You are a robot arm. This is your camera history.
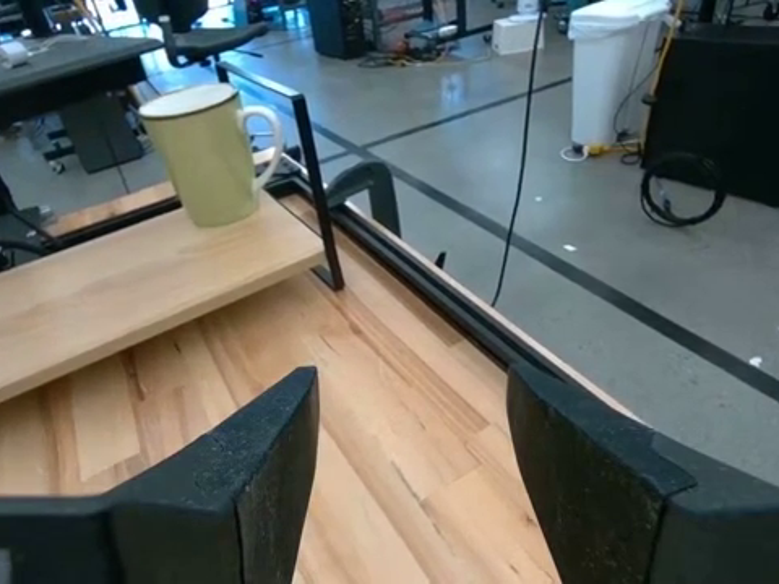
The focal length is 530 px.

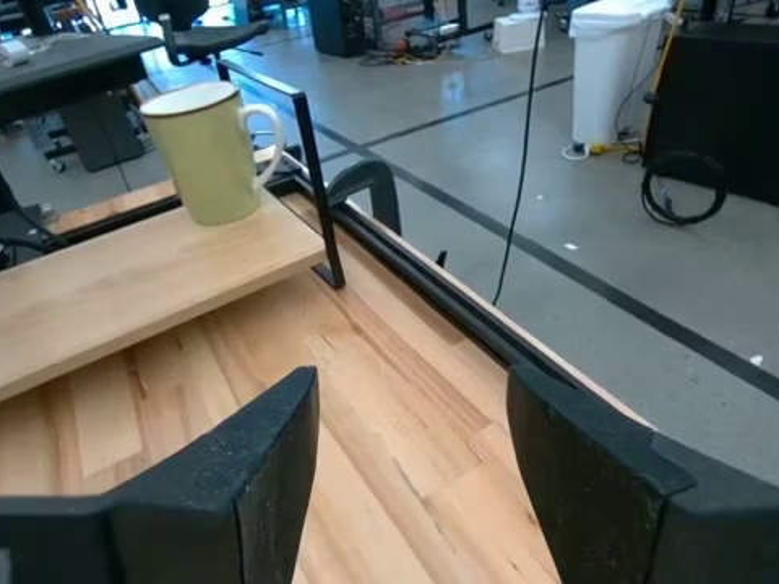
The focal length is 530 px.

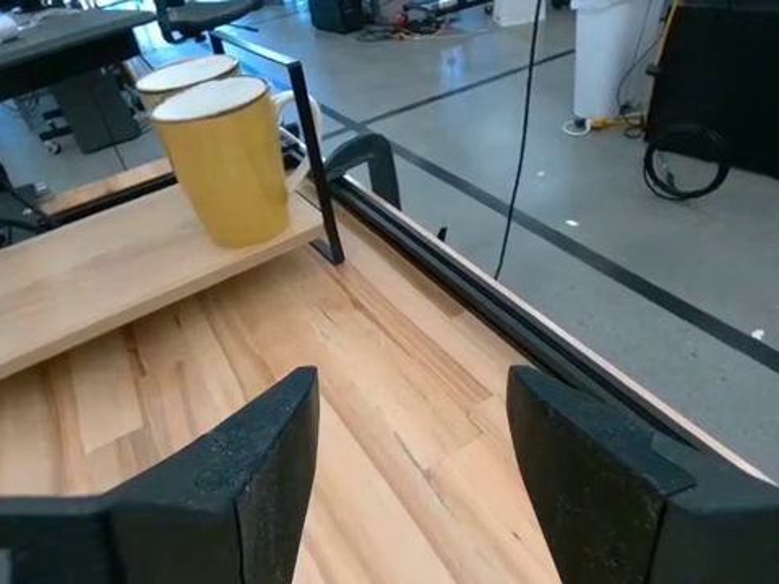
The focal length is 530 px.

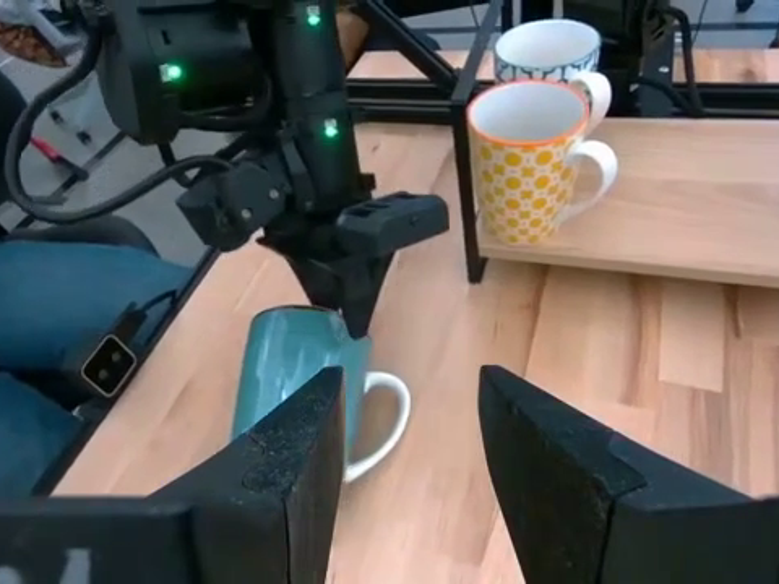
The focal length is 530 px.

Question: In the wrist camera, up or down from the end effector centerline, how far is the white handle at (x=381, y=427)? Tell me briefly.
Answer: 0.183 meters down in the wrist view.

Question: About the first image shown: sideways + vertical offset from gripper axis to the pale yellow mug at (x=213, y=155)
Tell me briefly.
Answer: Just 0.154 meters left and 0.006 meters up.

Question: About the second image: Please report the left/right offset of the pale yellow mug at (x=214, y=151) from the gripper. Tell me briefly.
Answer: Just about 0.153 meters left.

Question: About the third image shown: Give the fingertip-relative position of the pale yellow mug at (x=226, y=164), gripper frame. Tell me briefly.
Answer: Roughly 0.121 meters left, 0.007 meters up and 0.316 meters forward.

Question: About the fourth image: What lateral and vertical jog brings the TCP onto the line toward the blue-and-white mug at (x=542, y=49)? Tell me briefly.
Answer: You'd go 0.130 meters right and 0.092 meters up.

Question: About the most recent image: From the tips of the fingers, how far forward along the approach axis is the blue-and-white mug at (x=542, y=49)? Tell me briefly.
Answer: 0.372 meters forward.

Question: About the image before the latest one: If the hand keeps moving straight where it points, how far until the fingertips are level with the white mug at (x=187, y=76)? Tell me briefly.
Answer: I'd say 0.395 meters.

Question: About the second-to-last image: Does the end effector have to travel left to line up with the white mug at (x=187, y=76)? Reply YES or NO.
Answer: YES

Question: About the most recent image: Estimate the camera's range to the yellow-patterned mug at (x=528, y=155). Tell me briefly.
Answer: Approximately 0.355 meters.

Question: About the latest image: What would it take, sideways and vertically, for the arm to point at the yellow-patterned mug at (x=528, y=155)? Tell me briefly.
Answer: 0.096 meters right and 0.019 meters up, then it's aligned.

